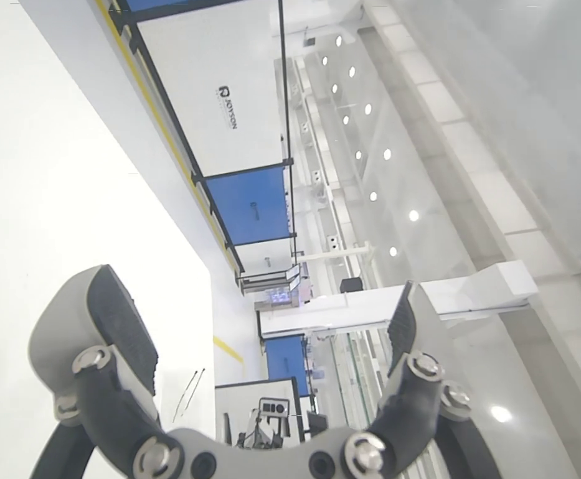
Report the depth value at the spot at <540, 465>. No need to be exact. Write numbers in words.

three hundred six centimetres

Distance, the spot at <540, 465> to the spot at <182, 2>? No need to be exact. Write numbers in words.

five hundred thirty-two centimetres

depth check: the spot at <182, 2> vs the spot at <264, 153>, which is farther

the spot at <264, 153>

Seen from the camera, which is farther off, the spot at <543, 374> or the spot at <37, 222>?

the spot at <543, 374>

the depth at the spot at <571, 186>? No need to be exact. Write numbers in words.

three hundred twenty-seven centimetres

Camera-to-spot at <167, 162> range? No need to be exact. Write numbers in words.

two hundred centimetres

